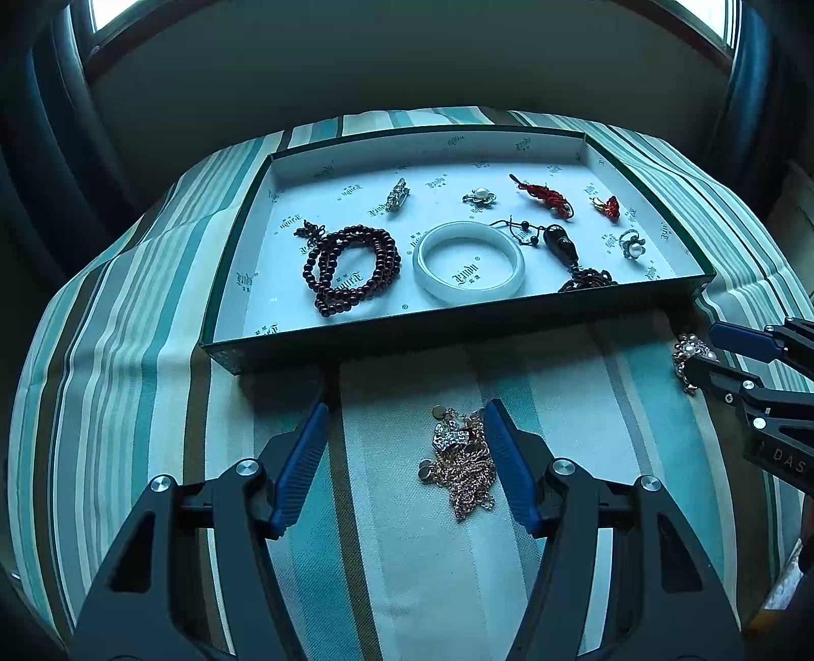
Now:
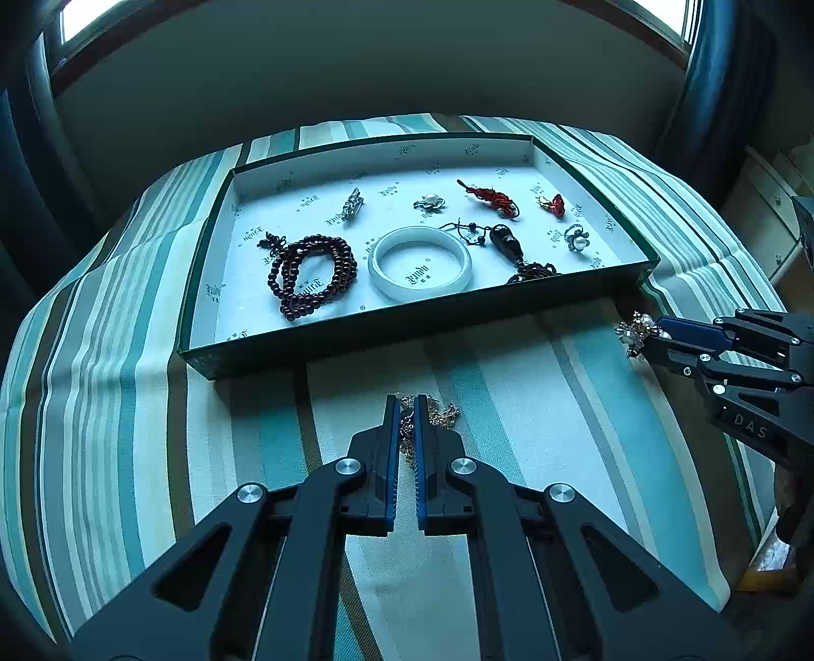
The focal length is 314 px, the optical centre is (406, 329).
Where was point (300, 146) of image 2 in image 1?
[343, 133]
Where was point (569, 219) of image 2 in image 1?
[624, 224]
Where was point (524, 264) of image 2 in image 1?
[579, 269]
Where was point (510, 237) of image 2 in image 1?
[565, 239]
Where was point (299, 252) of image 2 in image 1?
[338, 243]
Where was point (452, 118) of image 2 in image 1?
[500, 112]
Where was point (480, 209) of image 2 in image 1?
[532, 207]
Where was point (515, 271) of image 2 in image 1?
[569, 276]
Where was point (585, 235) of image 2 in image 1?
[641, 242]
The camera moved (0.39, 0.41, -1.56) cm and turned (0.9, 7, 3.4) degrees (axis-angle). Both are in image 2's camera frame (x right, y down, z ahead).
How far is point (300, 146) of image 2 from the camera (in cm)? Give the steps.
Same point in image 1: (343, 133)
Lens distortion: too large to triangulate
Estimated depth ~ 35.2 cm
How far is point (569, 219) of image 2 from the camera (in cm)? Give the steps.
Same point in image 1: (624, 224)
Lens distortion: too large to triangulate
Estimated depth ~ 25.0 cm
